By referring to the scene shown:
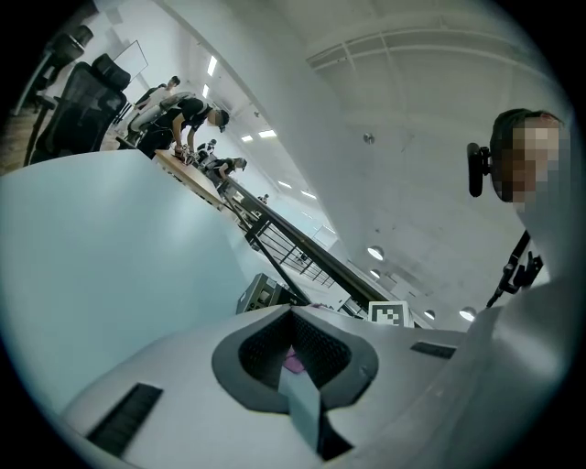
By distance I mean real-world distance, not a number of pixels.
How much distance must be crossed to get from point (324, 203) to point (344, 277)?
333.6 centimetres

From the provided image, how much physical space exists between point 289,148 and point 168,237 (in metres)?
2.577

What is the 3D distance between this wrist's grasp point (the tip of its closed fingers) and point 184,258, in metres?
0.319

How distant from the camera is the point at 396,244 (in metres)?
3.739

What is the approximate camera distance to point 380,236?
406.1 cm

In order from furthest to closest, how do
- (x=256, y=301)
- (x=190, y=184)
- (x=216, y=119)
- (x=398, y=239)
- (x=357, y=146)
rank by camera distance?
(x=398, y=239)
(x=357, y=146)
(x=216, y=119)
(x=190, y=184)
(x=256, y=301)

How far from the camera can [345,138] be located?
2564mm

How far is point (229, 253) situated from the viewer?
51.3cm

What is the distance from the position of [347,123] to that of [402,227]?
2959 millimetres

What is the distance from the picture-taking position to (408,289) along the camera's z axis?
175.84 inches

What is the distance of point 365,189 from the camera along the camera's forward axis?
125.56 inches

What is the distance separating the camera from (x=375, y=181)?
2.854 m

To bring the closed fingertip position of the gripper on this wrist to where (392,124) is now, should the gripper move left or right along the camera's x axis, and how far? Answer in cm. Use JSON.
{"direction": "right", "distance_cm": 173.1}

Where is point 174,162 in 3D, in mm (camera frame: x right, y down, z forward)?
(-1096, -665, 980)

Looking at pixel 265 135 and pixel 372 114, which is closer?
pixel 372 114

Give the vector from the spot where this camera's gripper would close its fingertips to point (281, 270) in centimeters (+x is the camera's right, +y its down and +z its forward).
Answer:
(-6.5, 14.6, 62.2)

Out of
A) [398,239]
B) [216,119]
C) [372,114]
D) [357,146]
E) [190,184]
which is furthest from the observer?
[398,239]

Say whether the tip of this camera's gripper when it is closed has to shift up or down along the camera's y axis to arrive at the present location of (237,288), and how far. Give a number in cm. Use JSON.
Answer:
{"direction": "down", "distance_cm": 10.3}

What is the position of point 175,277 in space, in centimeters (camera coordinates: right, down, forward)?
(-23.0, 8.6, 22.0)

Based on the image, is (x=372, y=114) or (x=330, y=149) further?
(x=330, y=149)

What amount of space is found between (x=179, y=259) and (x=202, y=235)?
0.652 ft

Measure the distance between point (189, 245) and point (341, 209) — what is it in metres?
4.126

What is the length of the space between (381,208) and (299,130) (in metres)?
2.765

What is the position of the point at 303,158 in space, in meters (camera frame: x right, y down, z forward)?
(0.228, -1.489, 2.556)

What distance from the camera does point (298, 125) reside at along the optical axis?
6.836 feet

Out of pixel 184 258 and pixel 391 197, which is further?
pixel 391 197

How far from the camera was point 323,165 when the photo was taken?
9.342 ft
